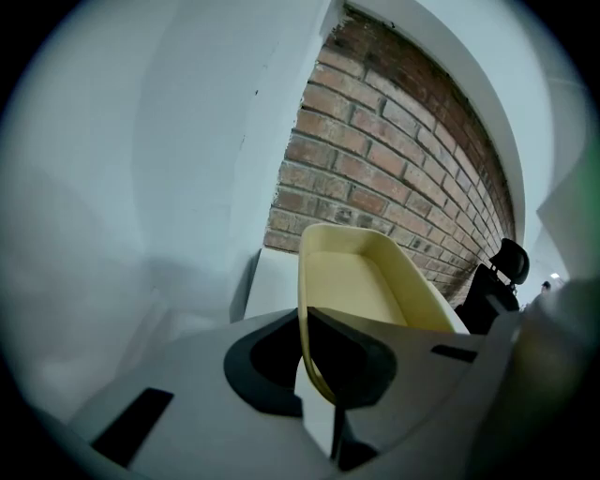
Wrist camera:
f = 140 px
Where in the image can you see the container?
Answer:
362,281
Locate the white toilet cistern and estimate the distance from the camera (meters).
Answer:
no white toilet cistern in this image
